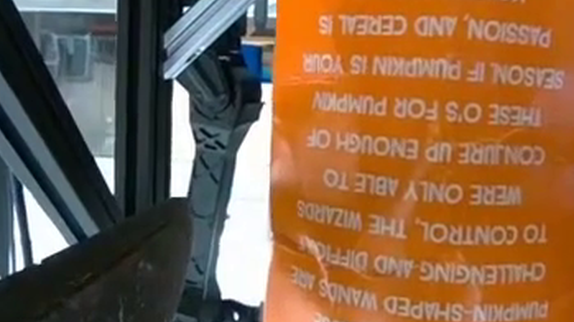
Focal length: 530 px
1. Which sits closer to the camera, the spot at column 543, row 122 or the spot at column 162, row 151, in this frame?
spot at column 543, row 122
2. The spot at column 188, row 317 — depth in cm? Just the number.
58.1
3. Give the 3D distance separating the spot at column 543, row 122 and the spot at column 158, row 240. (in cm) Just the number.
6.7
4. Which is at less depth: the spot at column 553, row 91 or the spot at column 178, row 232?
spot at column 553, row 91
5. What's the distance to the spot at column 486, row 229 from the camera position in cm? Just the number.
8.2
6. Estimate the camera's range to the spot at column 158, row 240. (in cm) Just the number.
9.4
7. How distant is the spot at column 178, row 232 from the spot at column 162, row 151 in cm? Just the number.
21.6
